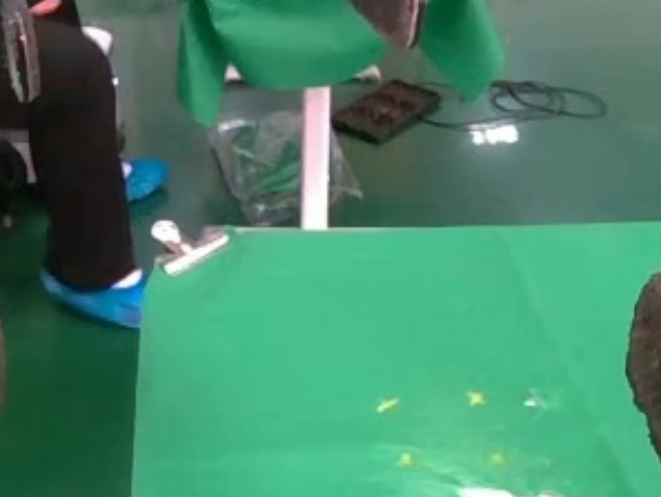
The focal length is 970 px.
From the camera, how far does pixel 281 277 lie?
3.352ft

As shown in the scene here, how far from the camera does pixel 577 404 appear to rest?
877 millimetres

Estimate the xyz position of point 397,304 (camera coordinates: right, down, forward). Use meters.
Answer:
(0.064, 0.056, 0.988)

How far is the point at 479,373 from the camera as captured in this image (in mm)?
906

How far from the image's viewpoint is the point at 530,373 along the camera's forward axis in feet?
2.985

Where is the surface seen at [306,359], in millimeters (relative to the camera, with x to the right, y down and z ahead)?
(-25, 104, 911)

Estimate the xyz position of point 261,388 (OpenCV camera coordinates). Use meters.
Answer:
(-0.064, 0.126, 0.875)

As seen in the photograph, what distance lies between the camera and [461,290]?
101.1 centimetres

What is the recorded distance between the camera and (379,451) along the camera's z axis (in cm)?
81.7

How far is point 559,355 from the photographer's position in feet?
3.057

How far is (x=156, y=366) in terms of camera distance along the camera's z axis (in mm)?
889

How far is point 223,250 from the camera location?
1.062 m
